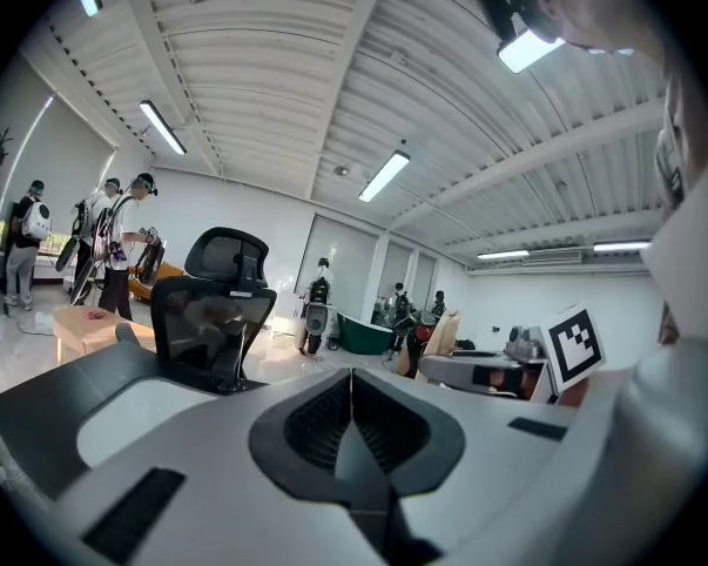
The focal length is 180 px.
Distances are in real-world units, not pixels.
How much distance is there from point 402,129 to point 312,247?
2.691m

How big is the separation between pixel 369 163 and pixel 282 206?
6.584 feet

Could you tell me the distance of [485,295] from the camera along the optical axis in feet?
13.973

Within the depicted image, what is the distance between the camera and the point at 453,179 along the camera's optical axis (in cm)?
206.5

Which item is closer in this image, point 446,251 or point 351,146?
point 351,146

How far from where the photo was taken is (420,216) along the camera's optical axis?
309.3 cm

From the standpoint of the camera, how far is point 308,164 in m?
2.488

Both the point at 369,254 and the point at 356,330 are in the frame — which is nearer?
the point at 356,330

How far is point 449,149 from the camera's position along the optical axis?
1.608 meters

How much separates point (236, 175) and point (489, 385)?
14.149 feet

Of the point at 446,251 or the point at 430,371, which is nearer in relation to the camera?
the point at 430,371

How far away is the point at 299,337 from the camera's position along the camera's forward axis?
9.043 ft

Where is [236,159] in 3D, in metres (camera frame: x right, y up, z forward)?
(-2.097, 2.228, 2.436)

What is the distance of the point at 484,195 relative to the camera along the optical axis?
2.143 metres

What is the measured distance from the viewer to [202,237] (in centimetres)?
45.2

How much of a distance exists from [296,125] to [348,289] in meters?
3.124

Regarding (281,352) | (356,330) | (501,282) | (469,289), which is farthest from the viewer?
(469,289)

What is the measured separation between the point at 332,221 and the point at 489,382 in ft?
13.105

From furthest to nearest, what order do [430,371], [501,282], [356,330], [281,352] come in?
[501,282] → [356,330] → [281,352] → [430,371]

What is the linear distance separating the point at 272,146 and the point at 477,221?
3703mm

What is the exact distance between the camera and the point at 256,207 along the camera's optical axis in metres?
3.121

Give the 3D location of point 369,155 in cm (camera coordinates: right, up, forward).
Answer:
(20.7, 171.0, 206.9)

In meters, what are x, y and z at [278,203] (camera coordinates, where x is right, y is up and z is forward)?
(-1.533, 1.627, 3.283)
